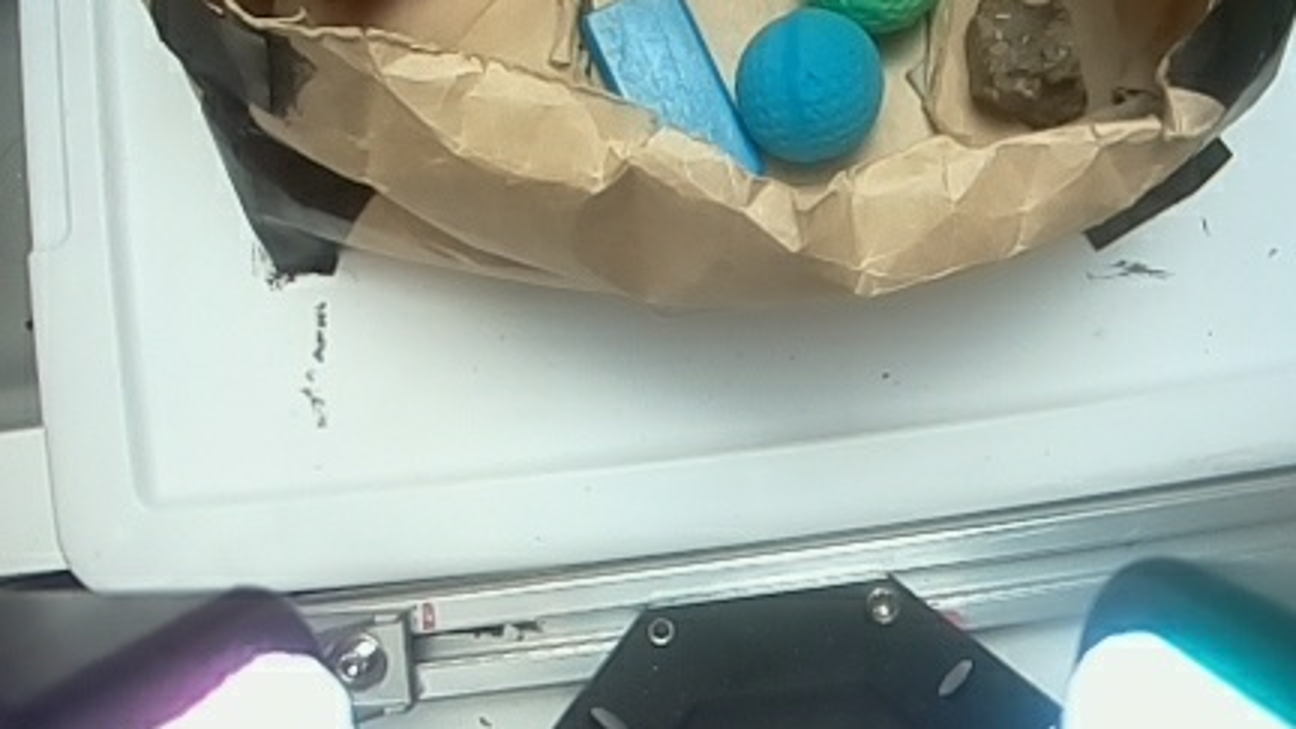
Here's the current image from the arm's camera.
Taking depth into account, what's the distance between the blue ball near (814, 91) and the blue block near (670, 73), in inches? 1.7 in
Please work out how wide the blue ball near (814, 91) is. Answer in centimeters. 4.1 cm
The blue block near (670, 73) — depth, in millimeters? 282 mm
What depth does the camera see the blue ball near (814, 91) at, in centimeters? 26.8 cm
